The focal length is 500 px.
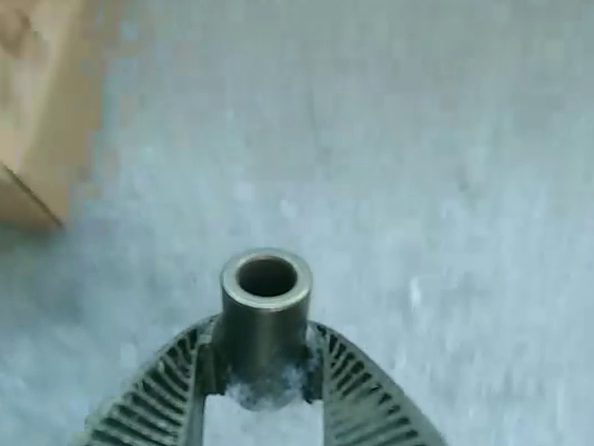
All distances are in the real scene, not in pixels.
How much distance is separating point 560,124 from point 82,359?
0.26 m

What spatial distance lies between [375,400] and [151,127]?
0.20 metres

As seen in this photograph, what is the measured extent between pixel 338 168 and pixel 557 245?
0.11 metres

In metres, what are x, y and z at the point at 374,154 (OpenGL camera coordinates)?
(0.039, 0.034, -0.252)

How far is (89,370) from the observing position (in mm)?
209

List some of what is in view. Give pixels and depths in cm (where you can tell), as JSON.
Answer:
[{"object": "box wall", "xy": [3, 79], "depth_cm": 25.6}, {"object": "dark sleeve", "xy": [265, 294]}]

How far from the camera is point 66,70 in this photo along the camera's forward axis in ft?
0.72

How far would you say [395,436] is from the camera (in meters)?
0.09

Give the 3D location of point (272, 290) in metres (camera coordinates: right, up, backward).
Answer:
(-0.006, -0.015, -0.113)

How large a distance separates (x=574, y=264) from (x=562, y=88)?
0.322 feet

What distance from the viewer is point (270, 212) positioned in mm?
238

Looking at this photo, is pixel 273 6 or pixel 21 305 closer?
pixel 21 305

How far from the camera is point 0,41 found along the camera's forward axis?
264 mm

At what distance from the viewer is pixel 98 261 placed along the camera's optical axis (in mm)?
226

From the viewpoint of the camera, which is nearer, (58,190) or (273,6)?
(58,190)

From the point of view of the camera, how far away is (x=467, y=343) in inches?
8.65

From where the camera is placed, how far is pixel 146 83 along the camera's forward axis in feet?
0.86

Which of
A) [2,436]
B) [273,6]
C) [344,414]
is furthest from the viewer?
[273,6]
